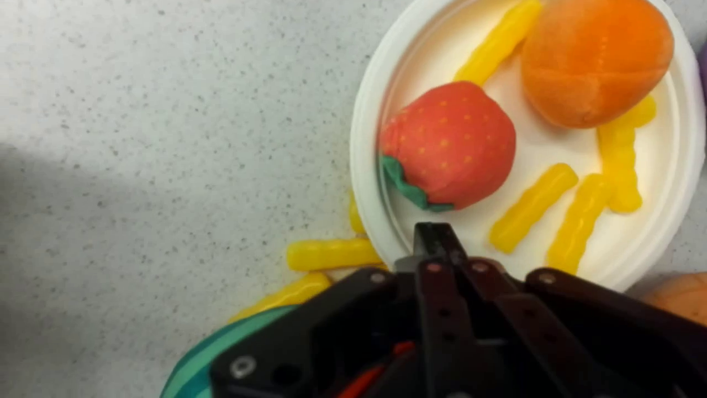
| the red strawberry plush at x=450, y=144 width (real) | 0.051 m. |
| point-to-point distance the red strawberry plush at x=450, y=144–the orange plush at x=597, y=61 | 0.063 m. |
